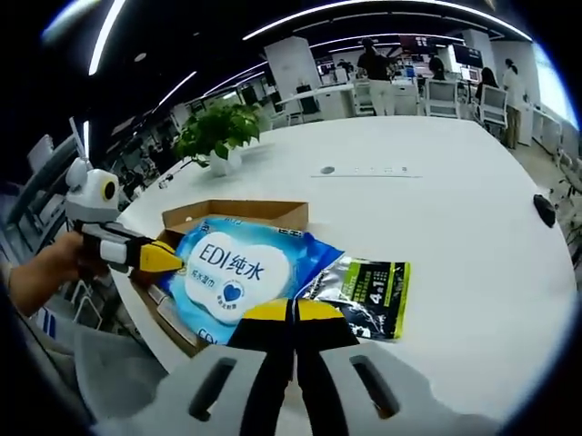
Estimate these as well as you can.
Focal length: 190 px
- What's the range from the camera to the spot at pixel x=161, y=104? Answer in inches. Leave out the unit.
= 169.8
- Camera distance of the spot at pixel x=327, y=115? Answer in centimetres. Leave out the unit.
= 286.0
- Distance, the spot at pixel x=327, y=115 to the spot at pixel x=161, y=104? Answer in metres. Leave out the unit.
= 5.356
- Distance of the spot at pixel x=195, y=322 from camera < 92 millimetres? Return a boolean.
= false
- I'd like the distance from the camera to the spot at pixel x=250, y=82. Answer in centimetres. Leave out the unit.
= 484.1
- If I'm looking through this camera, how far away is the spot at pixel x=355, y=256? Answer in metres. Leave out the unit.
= 0.289
